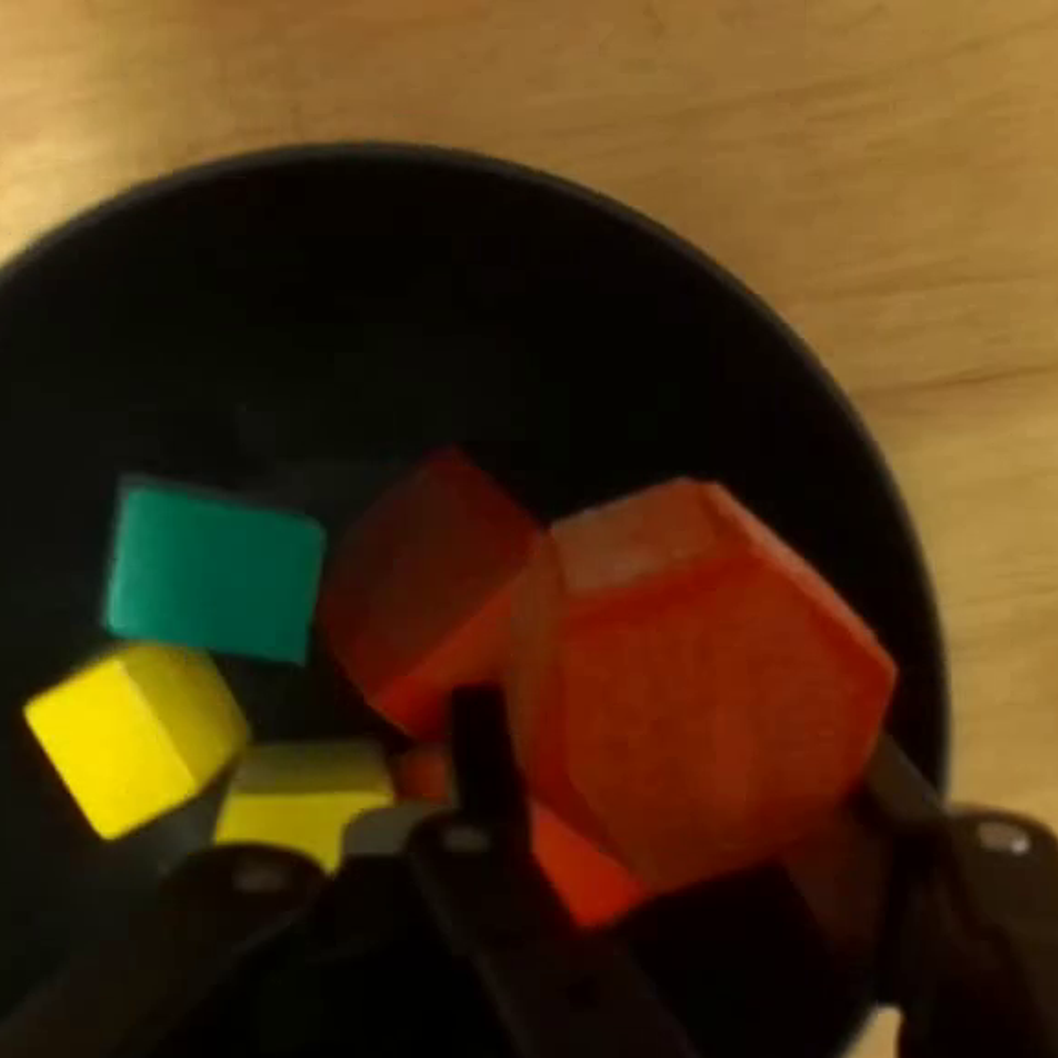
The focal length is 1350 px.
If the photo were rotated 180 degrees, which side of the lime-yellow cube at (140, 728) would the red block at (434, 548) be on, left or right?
left
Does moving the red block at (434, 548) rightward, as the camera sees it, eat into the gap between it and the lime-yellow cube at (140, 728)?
no
